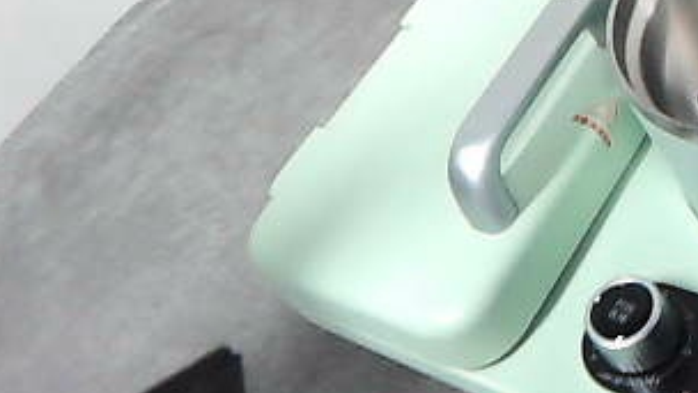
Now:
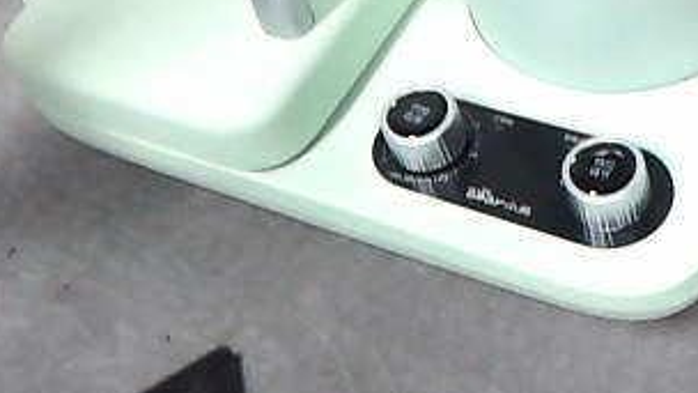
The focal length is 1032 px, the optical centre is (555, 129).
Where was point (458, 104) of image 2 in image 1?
[667, 293]
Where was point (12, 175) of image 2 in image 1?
[273, 355]
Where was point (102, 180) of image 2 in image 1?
[348, 360]
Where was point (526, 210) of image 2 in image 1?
out of view
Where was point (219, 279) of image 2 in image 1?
out of view
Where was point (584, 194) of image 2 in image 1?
out of view
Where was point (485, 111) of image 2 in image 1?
out of view
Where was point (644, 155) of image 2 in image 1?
out of view
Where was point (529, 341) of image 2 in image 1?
out of view
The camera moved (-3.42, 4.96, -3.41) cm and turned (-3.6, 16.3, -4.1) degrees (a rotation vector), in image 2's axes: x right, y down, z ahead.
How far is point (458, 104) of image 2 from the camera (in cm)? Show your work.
Same point in image 1: (667, 293)
Lens distortion: small
Without the rotation = (667, 293) rotated by (3.6, -16.3, 4.1) degrees = (362, 225)
Disparity in y = 225 − 104 = 121 px
Pixels from centre = 225 − 129 = 96 px
Depth = (focal length × move down − pixels from centre × move ahead) / disparity = (1032 × 4.96 − 96 × (-3.41)) / 121 = (5118.72 − (-327.36)) / 121 = 5446.08 / 121 = 45.0 cm
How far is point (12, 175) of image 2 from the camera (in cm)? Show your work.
Same point in image 1: (273, 355)
Lens distortion: small
Without the rotation = (273, 355) rotated by (3.6, -16.3, 4.1) degrees = (-89, 278)
Disparity in y = 278 − 175 = 103 px
Pixels from centre = 278 − 129 = 149 px
Depth = (focal length × move down − pixels from centre × move ahead) / disparity = (1032 × 4.96 − 149 × (-3.41)) / 103 = (5118.72 − (-508.09)) / 103 = 5626.81 / 103 = 54.6 cm
